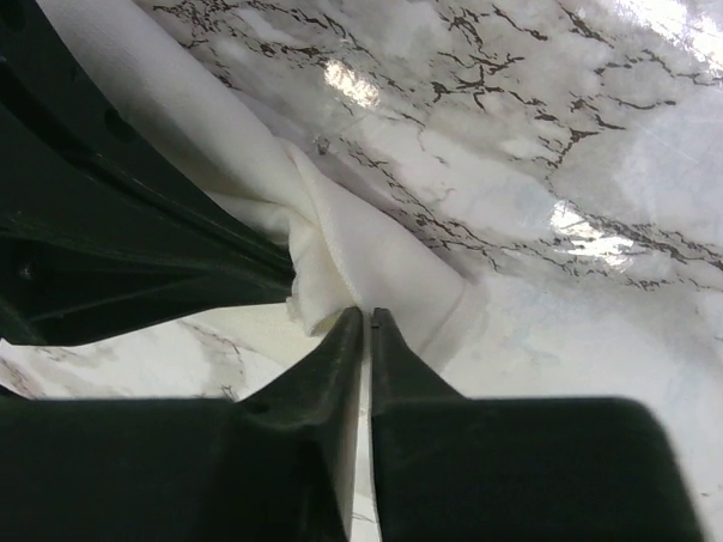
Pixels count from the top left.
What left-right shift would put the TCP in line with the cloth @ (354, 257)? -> Left by 0.004 m.
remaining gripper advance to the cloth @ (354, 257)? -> 0.013 m.
